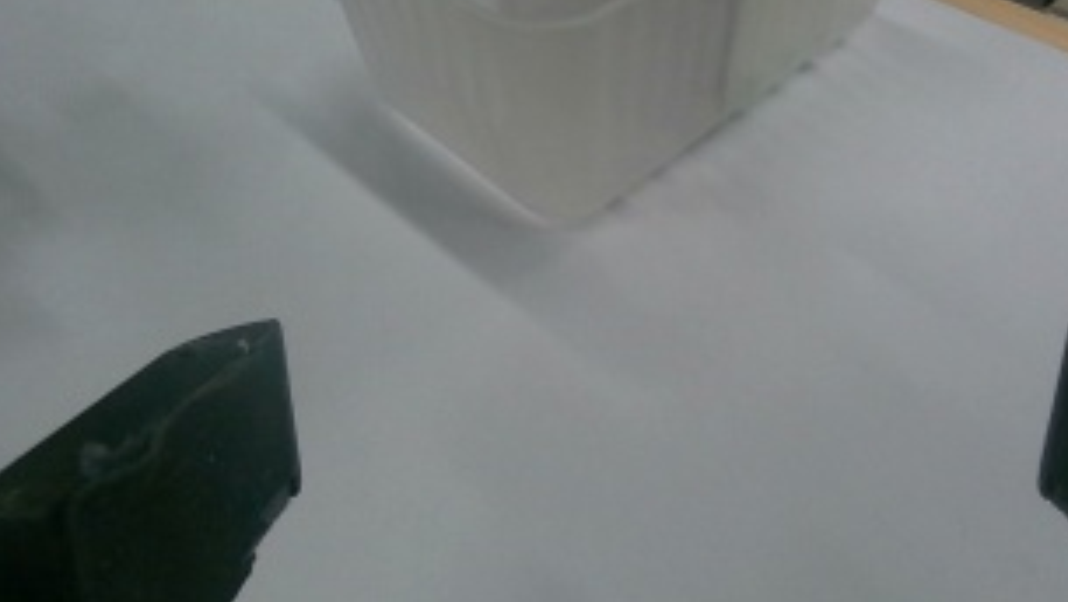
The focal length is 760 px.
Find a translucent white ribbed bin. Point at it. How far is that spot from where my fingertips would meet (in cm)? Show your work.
Where the fingertips would meet: pixel (660, 358), depth ≈ 11.2 cm
Translucent white ribbed bin: pixel (614, 47), depth ≈ 22.5 cm
Forward = object depth − fingertip depth = 22.5 − 11.2 = 11.3 cm
Right of the fingertips ≈ -0.4 cm
Down from the fingertips ≈ -8.4 cm
Distance = √(forward² + right² + down²) = √(11.3² + (-0.4)² + (-8.4)²) = 14.1 cm
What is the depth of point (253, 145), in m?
0.320
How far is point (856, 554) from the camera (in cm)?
20.8
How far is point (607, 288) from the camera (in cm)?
26.8
